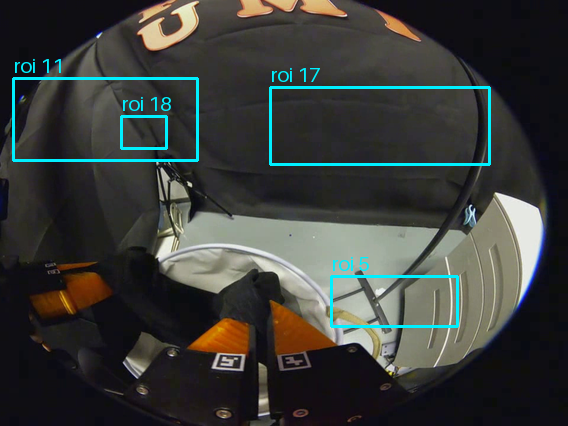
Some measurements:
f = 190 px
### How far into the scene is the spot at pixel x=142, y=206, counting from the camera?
26.1 in

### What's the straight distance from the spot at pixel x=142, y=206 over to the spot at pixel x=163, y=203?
6.0 in

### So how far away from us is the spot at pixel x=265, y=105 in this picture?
21.6 in

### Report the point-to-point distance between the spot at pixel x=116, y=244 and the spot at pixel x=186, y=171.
20.0 in

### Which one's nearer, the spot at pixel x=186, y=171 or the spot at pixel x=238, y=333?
the spot at pixel x=238, y=333

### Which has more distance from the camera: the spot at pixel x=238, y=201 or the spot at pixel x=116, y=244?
the spot at pixel x=238, y=201

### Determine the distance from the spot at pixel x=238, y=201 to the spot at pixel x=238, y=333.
33.5 in

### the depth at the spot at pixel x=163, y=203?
31.9 in

